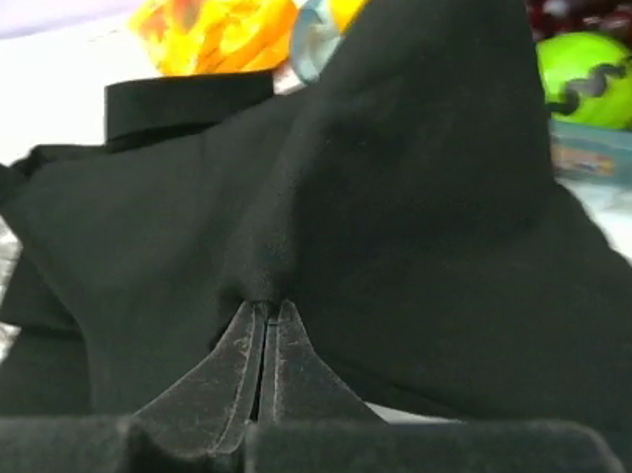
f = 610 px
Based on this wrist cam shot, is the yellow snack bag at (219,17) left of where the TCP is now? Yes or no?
yes
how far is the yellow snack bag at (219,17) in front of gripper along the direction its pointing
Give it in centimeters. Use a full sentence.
The approach depth from the fingertips to the yellow snack bag at (219,17) is about 40.9 centimeters.
